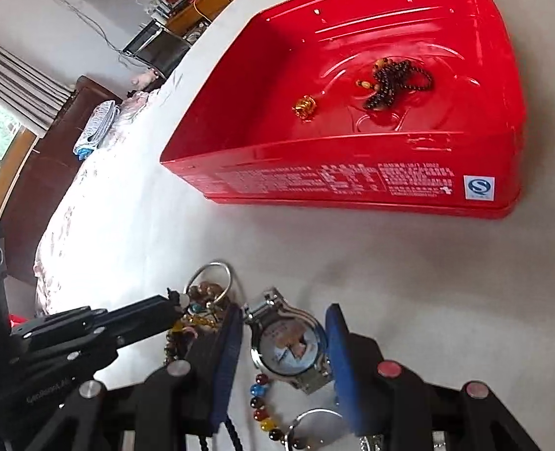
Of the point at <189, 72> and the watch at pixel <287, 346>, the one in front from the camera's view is the watch at pixel <287, 346>.
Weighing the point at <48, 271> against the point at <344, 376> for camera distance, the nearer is the point at <344, 376>.
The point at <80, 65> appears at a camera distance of 2.030m.
